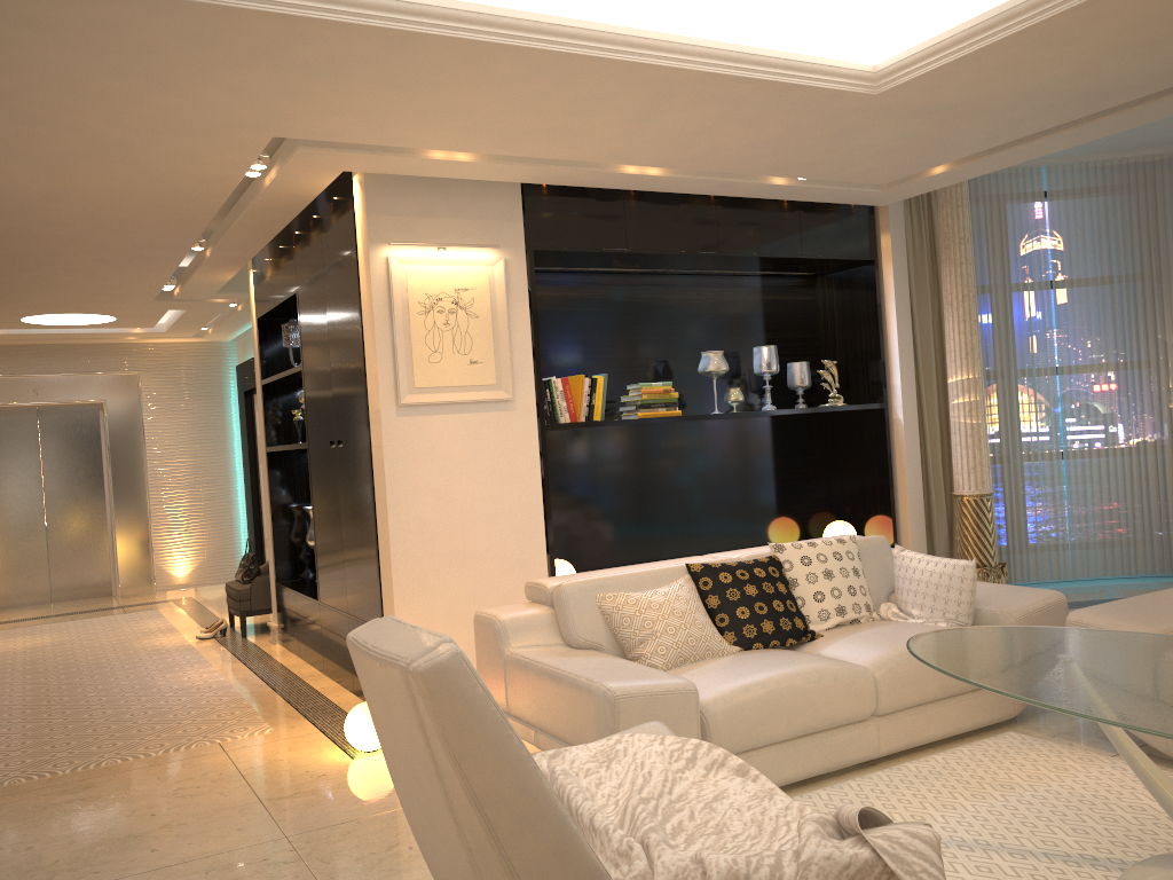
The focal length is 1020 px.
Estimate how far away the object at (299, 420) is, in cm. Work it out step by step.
Edges: (298, 391), (300, 443)
Physical size ≈ 35.2 cm
Size in the image = √((300 − 298)² + (443 − 391)²) = 52 px
Depth = focal length × physical size / size in the image = 1020 × 35.2 / 52 = 690.5 cm
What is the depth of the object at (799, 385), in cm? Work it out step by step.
Edges: (797, 361), (801, 408)
Physical size ≈ 30.8 cm
Size in the image = √((801 − 797)² + (408 − 361)²) = 47 px
Depth = focal length × physical size / size in the image = 1020 × 30.8 / 47 = 668.4 cm
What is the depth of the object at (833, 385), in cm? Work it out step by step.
Edges: (825, 359), (835, 406)
Physical size ≈ 30.1 cm
Size in the image = √((835 − 825)² + (406 − 359)²) = 48 px
Depth = focal length × physical size / size in the image = 1020 × 30.1 / 48 = 639.6 cm
